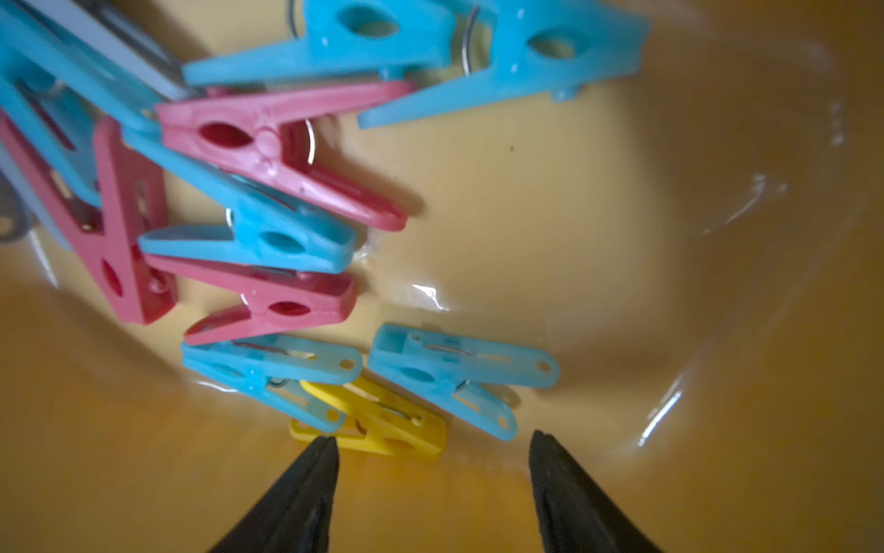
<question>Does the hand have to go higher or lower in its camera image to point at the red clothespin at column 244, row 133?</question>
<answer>Up</answer>
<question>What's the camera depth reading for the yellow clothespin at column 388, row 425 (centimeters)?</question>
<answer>Around 10.7 centimeters</answer>
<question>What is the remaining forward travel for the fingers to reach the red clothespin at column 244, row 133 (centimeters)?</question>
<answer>Around 1.5 centimeters</answer>
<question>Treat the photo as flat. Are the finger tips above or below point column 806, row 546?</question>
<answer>Above</answer>
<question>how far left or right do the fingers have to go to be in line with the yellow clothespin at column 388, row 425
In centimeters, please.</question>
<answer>Left: 1.7 centimeters</answer>
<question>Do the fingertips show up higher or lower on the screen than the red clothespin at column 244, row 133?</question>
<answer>Lower</answer>
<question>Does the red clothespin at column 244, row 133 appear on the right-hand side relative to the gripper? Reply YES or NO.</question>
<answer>NO</answer>
